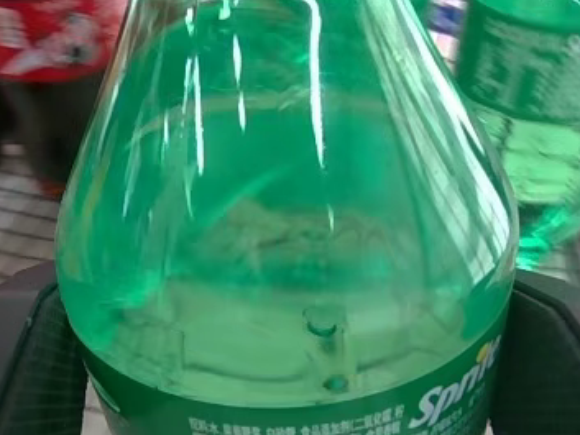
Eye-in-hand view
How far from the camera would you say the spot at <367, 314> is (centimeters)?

6.6 centimeters

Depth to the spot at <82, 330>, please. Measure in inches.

2.8 inches

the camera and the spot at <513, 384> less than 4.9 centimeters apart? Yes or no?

No

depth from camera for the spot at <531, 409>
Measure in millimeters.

81 millimeters

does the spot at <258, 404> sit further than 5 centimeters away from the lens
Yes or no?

Yes

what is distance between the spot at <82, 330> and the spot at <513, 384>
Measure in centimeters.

5.4 centimeters

